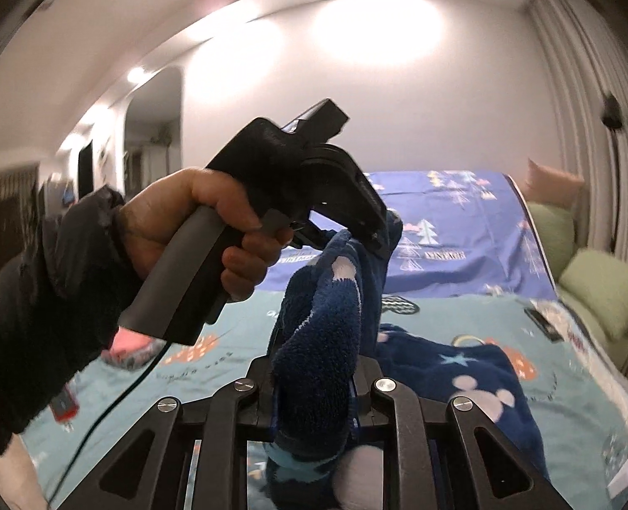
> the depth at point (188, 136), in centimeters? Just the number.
170.0
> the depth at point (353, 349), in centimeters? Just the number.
9.0
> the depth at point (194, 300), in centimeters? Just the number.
11.6
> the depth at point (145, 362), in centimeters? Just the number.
48.3
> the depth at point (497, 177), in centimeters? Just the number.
110.2
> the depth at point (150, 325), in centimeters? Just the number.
9.8
